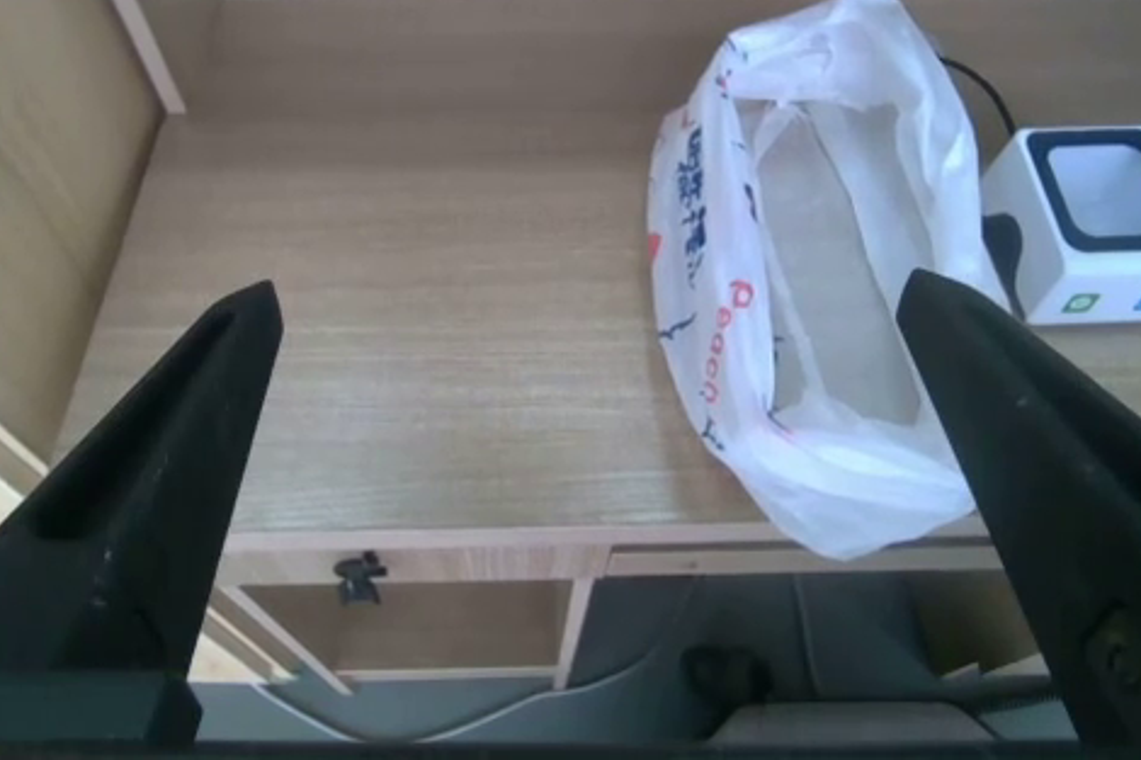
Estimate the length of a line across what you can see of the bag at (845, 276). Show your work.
Physical size: about 18.9 cm
Edge pixels: (653, 317), (986, 247)
Size in the image = sqrt((986 - 653)^2 + (317 - 247)^2) = 340 px
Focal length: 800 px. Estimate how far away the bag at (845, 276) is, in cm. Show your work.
Distance = focal length * physical size / size in the image = 800 * 18.9 / 340 = 44.5 cm
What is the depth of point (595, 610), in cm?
110.8
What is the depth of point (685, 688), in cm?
104.9
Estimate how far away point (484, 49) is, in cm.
65.3
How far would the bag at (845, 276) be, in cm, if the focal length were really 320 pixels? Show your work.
Distance = focal length * physical size / size in the image = 320 * 18.9 / 340 = 17.8 cm
